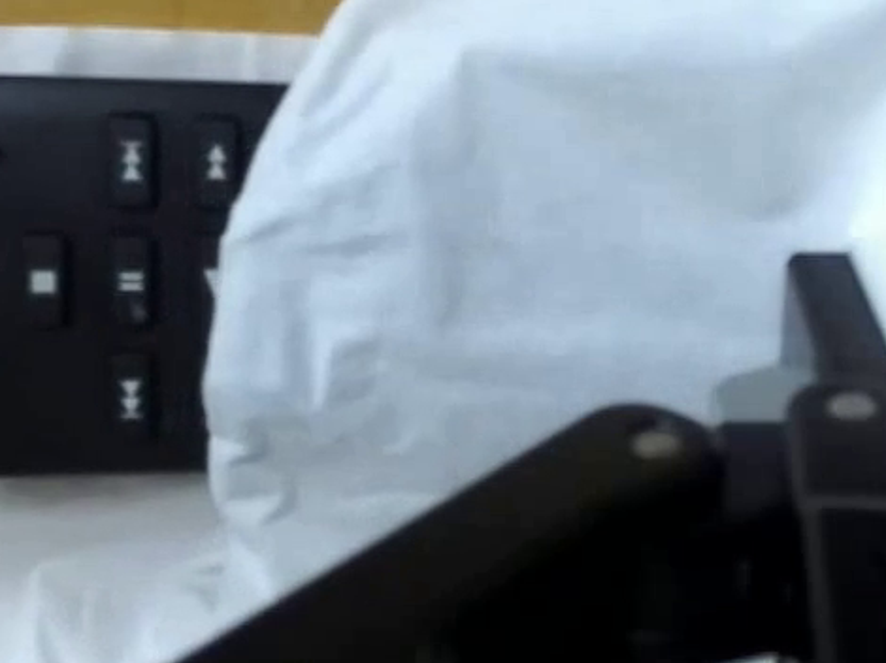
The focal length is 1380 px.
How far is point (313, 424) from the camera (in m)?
0.168
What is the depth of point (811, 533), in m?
0.100
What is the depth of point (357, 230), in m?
0.165
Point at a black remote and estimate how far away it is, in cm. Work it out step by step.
Pixel: (23, 194)
Opposite edges: (37, 473), (46, 78)
Size in pixels = sqrt((46 - 37)**2 + (473 - 78)**2) = 395 px
Actual size ~ 5.0 cm
Depth = focal length * actual size / size in pixels = 1380 * 5.0 / 395 = 17.5 cm
